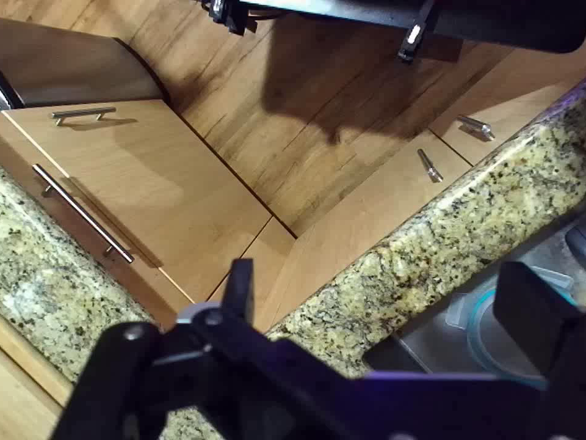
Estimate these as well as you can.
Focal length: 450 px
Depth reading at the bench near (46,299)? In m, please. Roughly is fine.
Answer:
The bench near (46,299) sits about 0.6 m away.
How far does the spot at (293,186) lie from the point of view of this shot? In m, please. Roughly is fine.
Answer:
It's 1.4 m away.
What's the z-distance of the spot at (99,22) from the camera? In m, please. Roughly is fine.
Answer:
It's roughly 1.4 m from the lens.
